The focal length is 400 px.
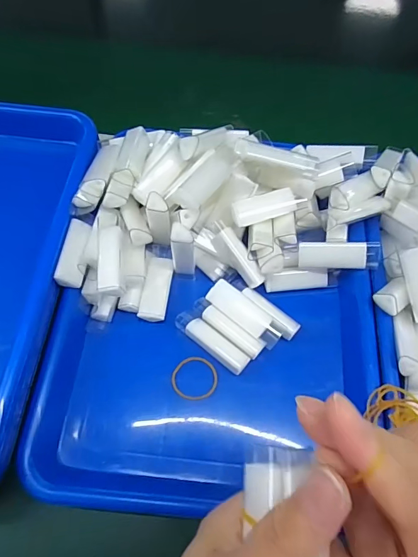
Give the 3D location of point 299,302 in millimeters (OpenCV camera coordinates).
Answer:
(80, 21, 349)

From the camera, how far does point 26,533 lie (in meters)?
0.58

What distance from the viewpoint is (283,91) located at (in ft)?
3.87

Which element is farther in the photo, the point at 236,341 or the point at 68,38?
the point at 68,38

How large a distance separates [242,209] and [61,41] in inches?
41.28

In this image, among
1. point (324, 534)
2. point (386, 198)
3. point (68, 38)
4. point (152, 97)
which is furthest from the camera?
point (152, 97)

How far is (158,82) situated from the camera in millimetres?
1233

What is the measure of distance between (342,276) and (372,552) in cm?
22.6

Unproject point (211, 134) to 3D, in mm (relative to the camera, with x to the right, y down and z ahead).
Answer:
(2, -129, 353)

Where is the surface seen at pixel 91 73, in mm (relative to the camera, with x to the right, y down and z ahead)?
(-350, -610, 1179)

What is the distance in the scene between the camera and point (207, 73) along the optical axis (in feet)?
4.03

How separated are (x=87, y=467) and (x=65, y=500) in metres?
0.02

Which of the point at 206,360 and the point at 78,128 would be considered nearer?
the point at 206,360

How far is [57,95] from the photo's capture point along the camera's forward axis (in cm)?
113.7

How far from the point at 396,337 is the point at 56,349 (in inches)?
10.29

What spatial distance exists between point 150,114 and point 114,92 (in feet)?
0.41

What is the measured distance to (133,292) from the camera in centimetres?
33.3

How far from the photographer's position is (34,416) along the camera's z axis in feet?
0.91

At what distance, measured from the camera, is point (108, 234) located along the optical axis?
0.31m

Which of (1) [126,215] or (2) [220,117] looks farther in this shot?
(2) [220,117]

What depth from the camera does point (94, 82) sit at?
119.4cm

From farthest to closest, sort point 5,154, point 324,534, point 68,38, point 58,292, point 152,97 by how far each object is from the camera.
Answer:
point 152,97, point 68,38, point 5,154, point 58,292, point 324,534

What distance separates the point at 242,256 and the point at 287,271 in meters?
0.04
